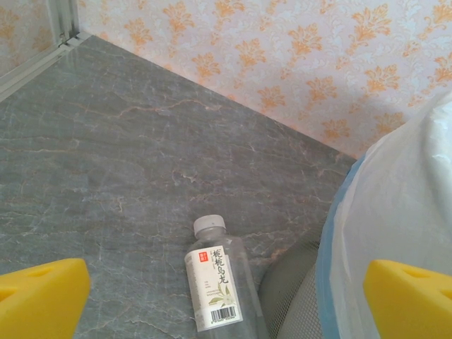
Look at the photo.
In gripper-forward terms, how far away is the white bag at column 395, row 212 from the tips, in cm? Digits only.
6.5
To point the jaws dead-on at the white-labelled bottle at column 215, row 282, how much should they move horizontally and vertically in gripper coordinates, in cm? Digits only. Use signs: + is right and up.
-1.1, -17.0
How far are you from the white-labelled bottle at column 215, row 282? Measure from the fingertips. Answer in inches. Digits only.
8.9
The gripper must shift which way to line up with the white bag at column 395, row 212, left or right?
right
